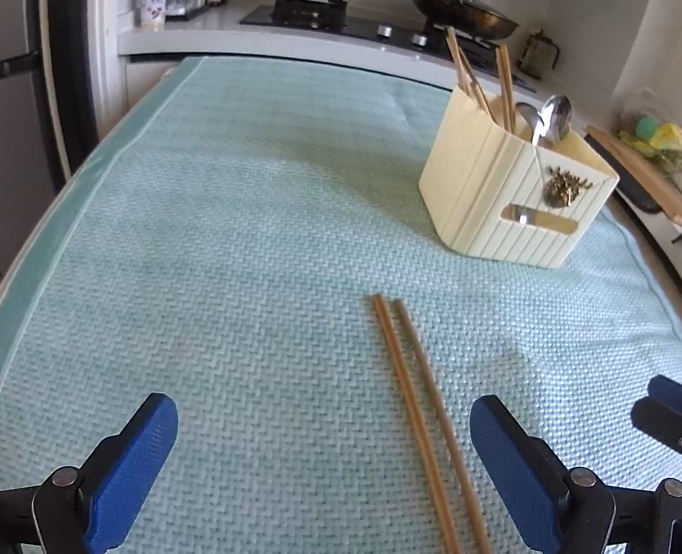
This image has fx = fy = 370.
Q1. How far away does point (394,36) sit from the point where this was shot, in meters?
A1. About 0.774 m from the camera.

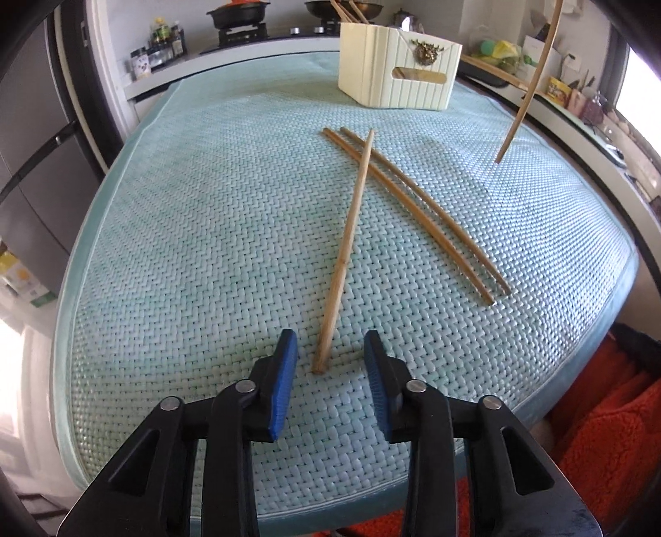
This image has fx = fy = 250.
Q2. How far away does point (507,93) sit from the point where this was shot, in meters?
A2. About 0.408 m from the camera.

